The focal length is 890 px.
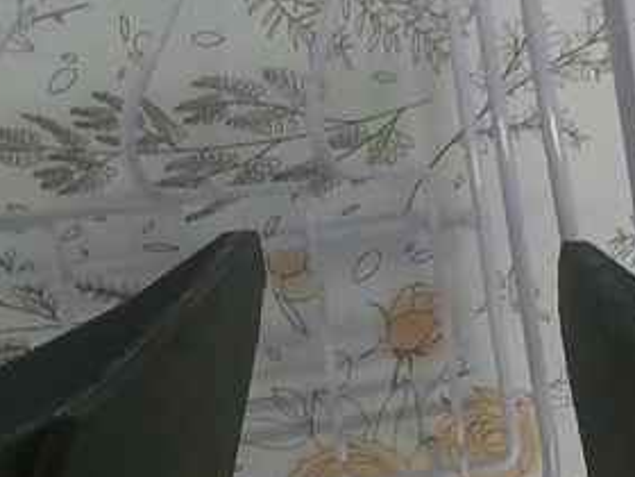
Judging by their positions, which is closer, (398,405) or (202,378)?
(202,378)

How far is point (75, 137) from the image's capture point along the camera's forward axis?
0.239 meters

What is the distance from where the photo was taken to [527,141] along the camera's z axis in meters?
0.232

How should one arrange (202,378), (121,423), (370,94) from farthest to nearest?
(370,94)
(202,378)
(121,423)

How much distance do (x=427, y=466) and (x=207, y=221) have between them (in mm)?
89

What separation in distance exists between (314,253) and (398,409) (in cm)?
4.8

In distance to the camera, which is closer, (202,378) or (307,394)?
(202,378)

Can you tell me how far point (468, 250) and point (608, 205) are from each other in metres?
0.040

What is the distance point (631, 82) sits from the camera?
227 millimetres

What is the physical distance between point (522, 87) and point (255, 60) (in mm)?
71

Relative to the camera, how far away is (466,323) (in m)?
0.239

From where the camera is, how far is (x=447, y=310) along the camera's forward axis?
0.785ft

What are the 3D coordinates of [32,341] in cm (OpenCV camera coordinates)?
(-7.4, 2.7, 24.8)

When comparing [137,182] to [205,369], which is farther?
[137,182]

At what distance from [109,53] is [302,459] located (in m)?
0.119

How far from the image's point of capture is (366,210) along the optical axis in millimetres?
237

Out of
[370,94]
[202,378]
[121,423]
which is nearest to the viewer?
[121,423]

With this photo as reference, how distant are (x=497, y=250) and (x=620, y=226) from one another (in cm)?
3.4

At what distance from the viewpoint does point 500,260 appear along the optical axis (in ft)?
0.776

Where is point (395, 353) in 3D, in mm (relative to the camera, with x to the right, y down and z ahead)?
(21, 30, 242)

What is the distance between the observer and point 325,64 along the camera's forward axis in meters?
0.232

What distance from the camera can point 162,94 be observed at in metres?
0.236

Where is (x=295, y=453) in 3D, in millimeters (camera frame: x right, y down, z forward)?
(-5, 57, 247)
